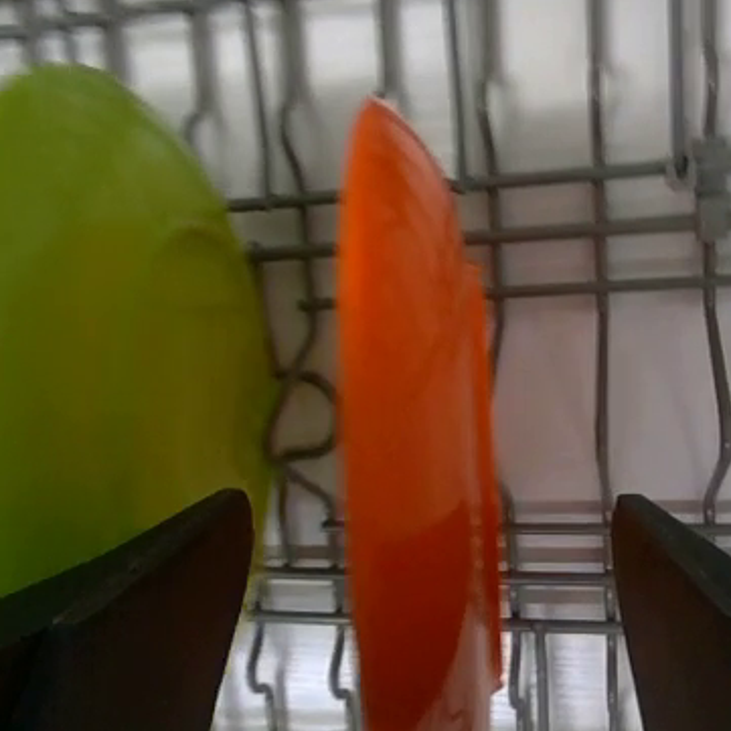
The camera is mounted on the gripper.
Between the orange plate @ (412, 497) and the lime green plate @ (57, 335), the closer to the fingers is the orange plate.
